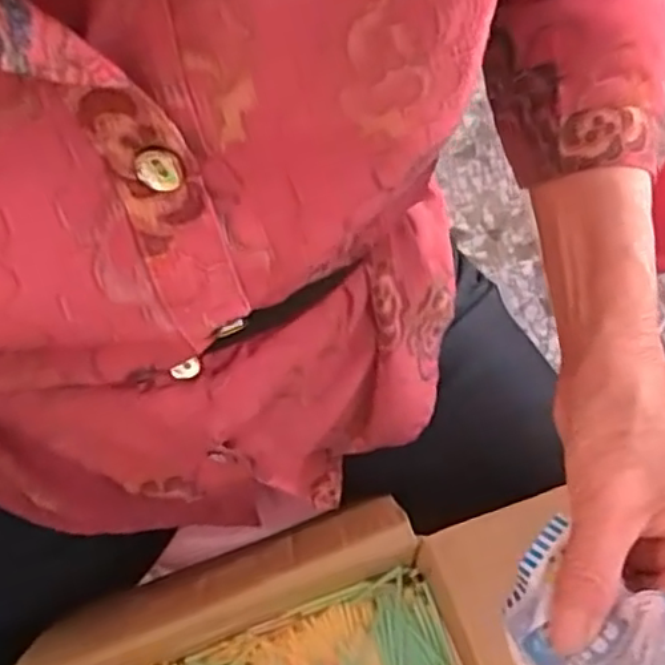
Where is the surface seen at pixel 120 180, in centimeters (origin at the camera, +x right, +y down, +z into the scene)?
(-6.4, -4.5, 25.7)

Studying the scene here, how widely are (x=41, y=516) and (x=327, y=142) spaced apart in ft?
1.100

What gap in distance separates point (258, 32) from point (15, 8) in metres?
0.062

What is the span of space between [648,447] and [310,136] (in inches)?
6.27

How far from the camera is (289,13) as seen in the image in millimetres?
233

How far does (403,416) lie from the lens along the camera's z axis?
48.7 cm

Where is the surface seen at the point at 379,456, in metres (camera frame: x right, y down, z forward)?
(0.035, 0.088, 0.532)

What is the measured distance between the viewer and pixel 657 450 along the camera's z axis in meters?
0.272

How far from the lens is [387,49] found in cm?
24.2

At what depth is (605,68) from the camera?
338 mm

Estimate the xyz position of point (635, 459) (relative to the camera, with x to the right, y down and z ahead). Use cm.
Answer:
(11.1, 4.7, 27.1)

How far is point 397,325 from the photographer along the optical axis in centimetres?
44.4

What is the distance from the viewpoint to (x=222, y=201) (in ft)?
0.896

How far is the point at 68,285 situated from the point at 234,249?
55 mm

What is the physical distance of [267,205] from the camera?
0.277 meters

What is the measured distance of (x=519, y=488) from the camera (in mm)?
483

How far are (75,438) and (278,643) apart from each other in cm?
29.9
